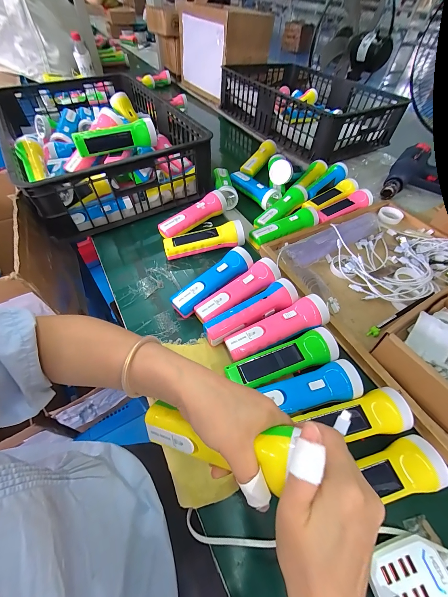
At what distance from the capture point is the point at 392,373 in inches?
13.98

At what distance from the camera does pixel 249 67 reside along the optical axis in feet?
3.307

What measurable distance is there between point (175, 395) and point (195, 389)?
2.1cm

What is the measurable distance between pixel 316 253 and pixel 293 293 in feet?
0.467

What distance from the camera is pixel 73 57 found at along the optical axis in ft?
3.388

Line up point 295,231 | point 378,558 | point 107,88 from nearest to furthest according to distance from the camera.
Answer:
point 378,558 < point 295,231 < point 107,88

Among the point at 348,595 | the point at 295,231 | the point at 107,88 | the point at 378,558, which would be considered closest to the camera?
the point at 348,595

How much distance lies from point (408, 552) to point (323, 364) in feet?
0.640

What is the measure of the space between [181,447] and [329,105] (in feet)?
4.207

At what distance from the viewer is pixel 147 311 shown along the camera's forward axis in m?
0.443

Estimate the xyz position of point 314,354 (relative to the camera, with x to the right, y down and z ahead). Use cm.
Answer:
(12.9, 8.0, 35.7)

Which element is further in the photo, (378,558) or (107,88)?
(107,88)

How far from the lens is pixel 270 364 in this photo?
0.351 meters

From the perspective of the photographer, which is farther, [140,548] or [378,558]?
[140,548]

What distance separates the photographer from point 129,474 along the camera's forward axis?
0.398 meters

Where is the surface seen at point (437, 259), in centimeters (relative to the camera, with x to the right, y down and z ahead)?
(43.9, -7.9, 51.3)

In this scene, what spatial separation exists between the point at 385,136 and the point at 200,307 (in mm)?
937

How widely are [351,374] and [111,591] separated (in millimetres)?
387

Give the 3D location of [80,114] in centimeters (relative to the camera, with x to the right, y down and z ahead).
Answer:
(-42.8, -55.0, 74.6)

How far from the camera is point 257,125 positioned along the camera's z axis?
89.7 cm

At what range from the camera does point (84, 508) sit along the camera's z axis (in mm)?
297

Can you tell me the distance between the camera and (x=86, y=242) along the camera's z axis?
4.312ft

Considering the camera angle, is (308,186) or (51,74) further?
(51,74)
